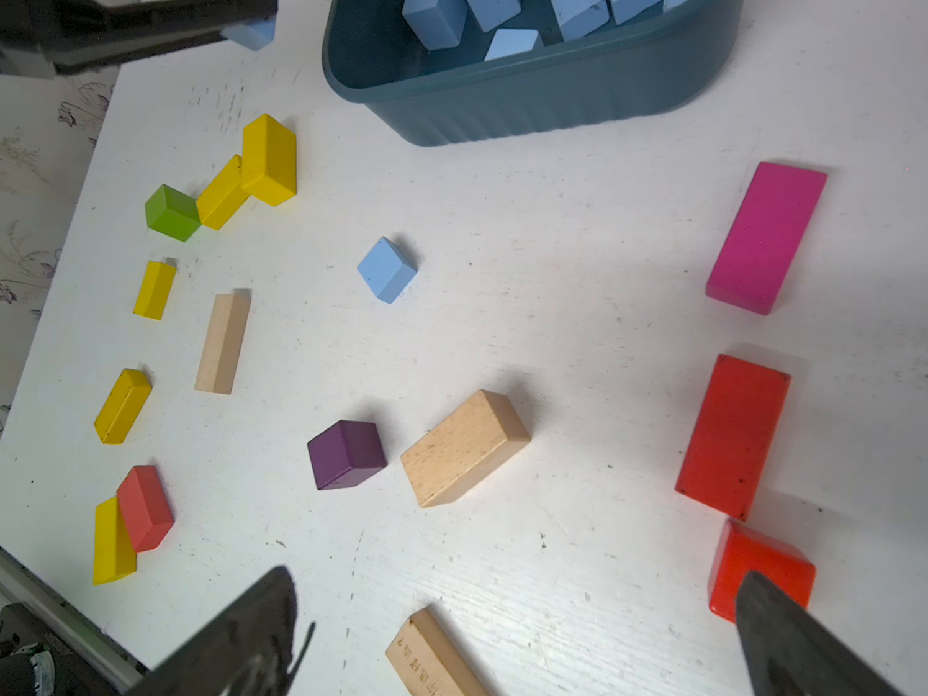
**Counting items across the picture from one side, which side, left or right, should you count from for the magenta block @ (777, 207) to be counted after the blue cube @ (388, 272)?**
left

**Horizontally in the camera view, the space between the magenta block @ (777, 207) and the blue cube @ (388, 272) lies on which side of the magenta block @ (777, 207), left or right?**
left

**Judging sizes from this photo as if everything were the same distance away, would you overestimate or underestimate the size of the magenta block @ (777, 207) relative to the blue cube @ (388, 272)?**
overestimate

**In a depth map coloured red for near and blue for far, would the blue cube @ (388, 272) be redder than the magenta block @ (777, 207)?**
no

